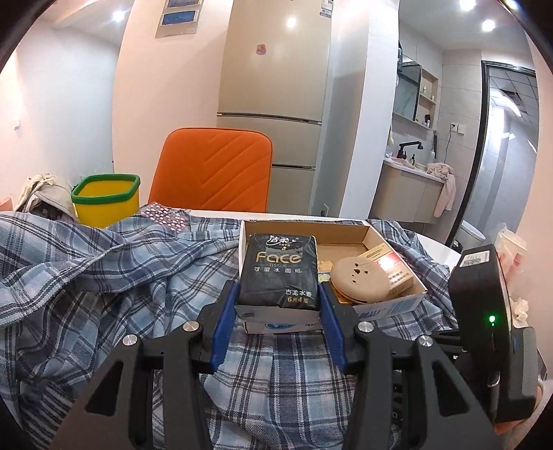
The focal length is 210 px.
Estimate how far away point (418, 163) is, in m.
1.633
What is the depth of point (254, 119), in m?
0.913
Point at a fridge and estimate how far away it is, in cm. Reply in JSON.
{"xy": [275, 81], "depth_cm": 83.3}
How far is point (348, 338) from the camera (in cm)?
7.1
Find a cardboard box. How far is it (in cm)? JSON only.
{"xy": [338, 241], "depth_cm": 38.5}
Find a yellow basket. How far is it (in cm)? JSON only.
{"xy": [106, 199], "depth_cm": 26.6}
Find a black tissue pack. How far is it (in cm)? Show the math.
Pixel: (279, 271)
Edge pixels: (242, 268), (317, 273)
Apparent size = √((317 − 242)² + (273 − 268)²) = 75 px
Physical size ≈ 4.5 cm
Distance from the camera = focal length × physical size / apparent size = 210 × 4.5 / 75 = 12.6 cm
